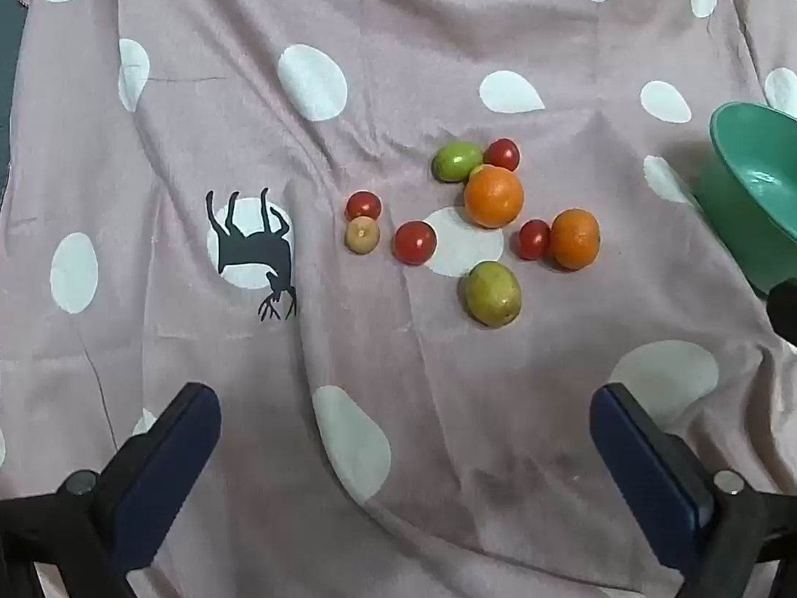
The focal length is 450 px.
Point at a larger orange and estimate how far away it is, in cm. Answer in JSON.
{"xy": [491, 190], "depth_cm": 31.7}
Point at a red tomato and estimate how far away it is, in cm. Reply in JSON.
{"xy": [415, 243], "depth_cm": 31.1}
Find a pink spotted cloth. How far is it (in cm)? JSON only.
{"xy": [407, 531], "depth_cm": 18.5}
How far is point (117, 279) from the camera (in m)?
0.297
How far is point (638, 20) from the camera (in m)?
0.418
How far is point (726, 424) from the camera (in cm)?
20.9
